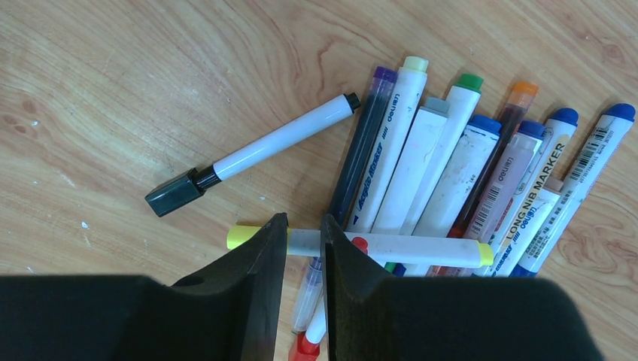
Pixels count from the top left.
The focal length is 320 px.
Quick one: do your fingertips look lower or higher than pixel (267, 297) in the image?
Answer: Higher
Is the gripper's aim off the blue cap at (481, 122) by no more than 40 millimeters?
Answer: No
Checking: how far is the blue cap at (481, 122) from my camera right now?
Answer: 145 millimeters
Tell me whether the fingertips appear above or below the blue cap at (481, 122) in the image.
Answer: Below
